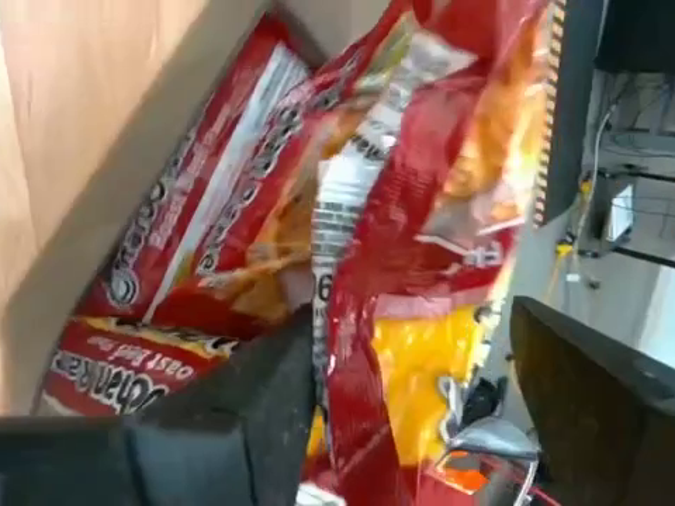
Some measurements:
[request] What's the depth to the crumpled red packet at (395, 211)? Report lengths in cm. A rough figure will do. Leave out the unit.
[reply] 9
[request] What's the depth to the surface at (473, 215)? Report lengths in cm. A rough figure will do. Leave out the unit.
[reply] 9
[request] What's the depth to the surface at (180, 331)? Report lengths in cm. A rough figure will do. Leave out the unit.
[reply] 14
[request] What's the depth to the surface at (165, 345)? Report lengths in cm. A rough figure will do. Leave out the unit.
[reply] 13
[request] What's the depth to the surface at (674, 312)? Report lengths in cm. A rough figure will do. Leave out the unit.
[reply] 354
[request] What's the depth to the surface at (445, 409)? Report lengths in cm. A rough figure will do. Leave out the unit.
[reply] 9
